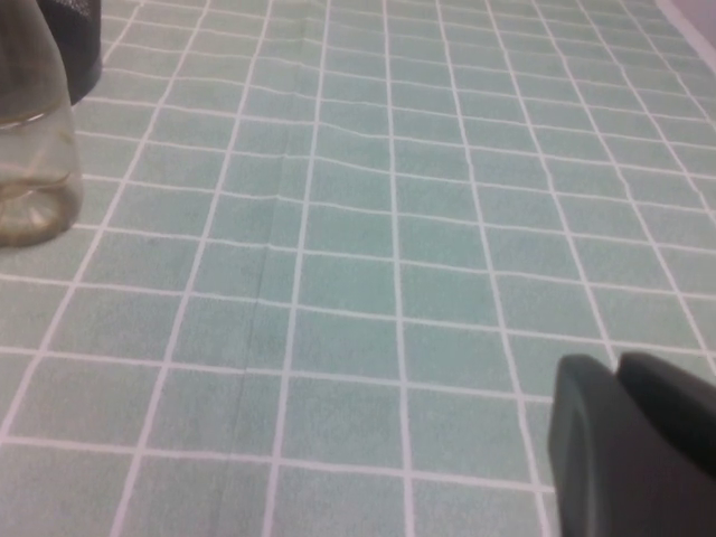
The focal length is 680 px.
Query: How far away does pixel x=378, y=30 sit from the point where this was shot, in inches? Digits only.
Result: 22.1
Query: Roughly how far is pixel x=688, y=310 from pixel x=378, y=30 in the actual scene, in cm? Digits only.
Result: 34.2
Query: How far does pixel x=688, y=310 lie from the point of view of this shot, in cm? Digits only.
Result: 34.8
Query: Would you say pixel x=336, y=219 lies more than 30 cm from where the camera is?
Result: Yes.
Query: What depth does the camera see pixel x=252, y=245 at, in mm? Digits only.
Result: 340
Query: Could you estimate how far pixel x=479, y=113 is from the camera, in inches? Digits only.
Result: 18.8
